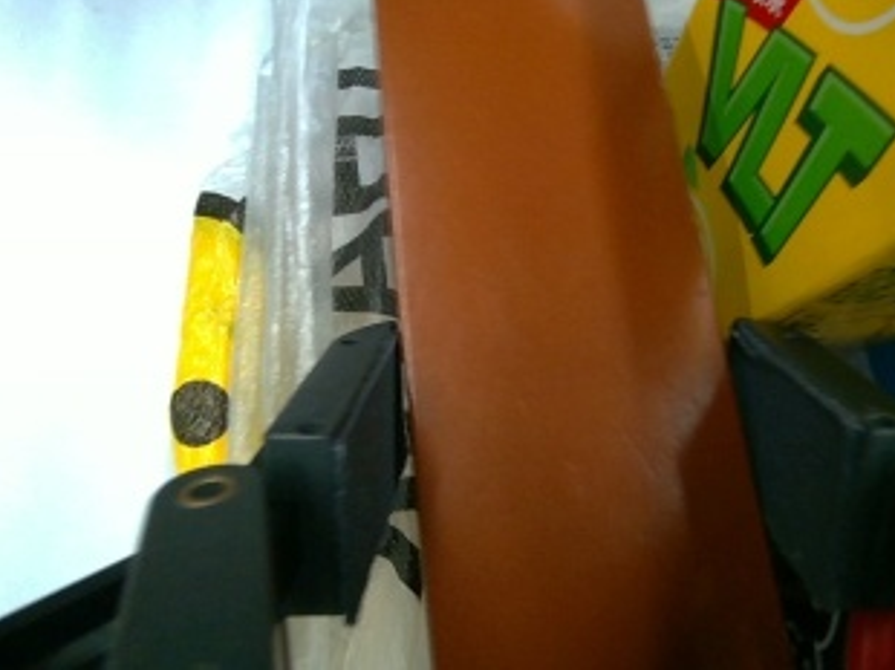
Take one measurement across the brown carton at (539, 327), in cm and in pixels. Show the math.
Physical size ≈ 4.1 cm
Edges: (406, 340), (710, 311)
Size in pixels = sqrt((710 - 406)^2 + (340 - 311)^2) = 305 px
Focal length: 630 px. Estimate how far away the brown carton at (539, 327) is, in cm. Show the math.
Depth = focal length * physical size / size in pixels = 630 * 4.1 / 305 = 8.5 cm
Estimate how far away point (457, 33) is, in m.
0.094
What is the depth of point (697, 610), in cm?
7.8
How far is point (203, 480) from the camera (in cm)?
6.5
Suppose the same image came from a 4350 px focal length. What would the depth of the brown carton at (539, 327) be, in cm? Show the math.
Depth = focal length * physical size / size in pixels = 4350 * 4.1 / 305 = 58.5 cm
